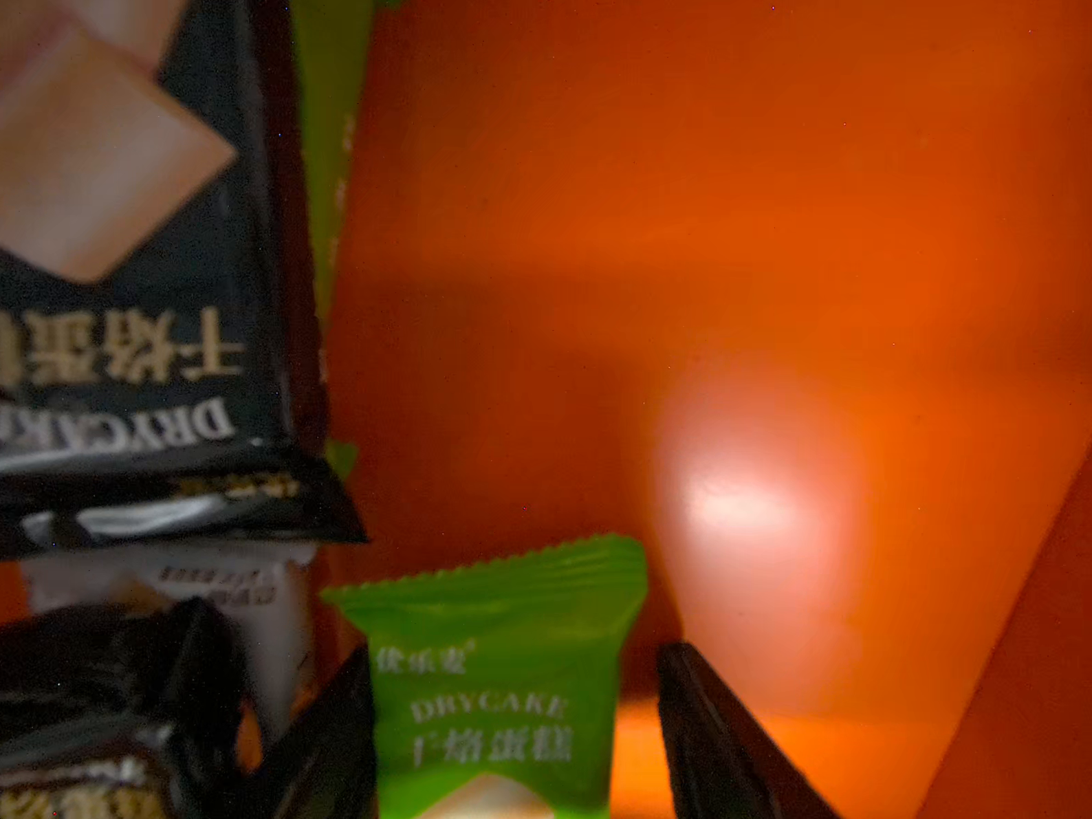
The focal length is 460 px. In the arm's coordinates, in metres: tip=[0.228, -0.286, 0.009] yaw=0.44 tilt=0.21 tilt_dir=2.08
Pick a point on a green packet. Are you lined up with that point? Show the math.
Green packet: at (494, 712)
Spot straight below the gripper: (526, 662)
Error right in the image: about -0.005 m
Error up in the image: about 0.003 m
Image right, in the arm's axes = (cos(yaw), sin(yaw)) = (cos(0.44), sin(0.44)) = (0.905, 0.426)
Image up, in the arm's axes = (-sin(yaw), cos(yaw)) = (-0.426, 0.905)
Move = error right * image right + error up * image up = -0.005 * (0.905, 0.426) + 0.003 * (-0.426, 0.905) = (-0.006, 0.001) m
New position = tip + move = (0.228, -0.286) + (-0.006, 0.001) = (0.222, -0.285) m
Distance to move = sqrt((-0.006)^2 + 0.001^2) = 0.006 m
Lined up (within 0.02 m)? 0.006 < 0.02, so yes
